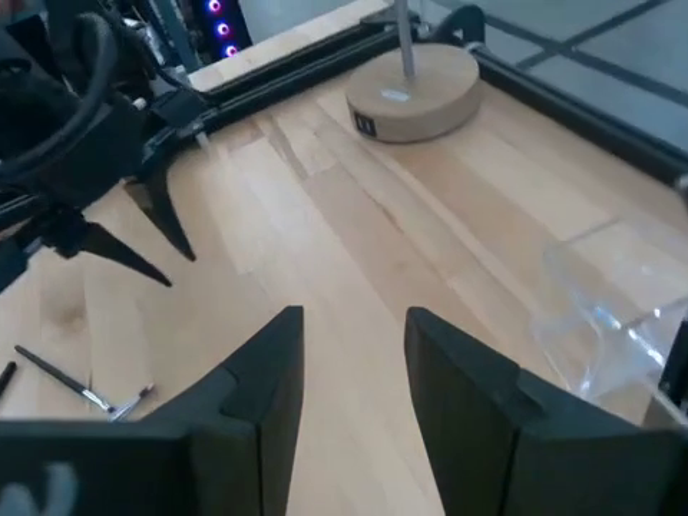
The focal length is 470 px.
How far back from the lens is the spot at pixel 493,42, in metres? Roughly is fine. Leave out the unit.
2.13
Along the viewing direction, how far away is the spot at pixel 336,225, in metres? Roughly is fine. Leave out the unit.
0.42
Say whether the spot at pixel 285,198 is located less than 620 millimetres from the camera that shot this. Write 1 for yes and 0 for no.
1
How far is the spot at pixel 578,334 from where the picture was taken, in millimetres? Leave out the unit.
311
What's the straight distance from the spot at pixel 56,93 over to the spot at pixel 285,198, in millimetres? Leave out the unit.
234
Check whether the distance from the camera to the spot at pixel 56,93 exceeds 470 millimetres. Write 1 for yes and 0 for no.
0
